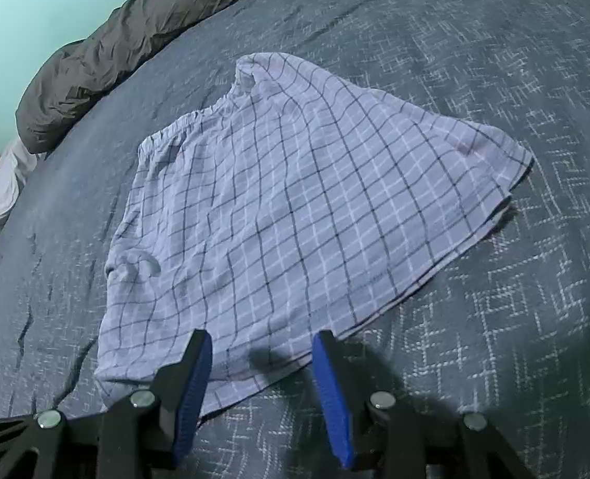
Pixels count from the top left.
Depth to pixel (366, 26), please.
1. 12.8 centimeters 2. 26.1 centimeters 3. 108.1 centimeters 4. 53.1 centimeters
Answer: 2.
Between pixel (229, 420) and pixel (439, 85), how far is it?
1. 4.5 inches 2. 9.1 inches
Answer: 2.
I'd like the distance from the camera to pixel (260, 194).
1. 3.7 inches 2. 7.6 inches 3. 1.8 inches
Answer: 2.
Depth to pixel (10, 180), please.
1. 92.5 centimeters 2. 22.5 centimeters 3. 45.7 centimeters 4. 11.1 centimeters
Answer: 1.
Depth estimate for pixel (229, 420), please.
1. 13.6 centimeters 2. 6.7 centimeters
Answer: 1.
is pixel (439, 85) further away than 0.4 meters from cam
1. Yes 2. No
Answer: 2.
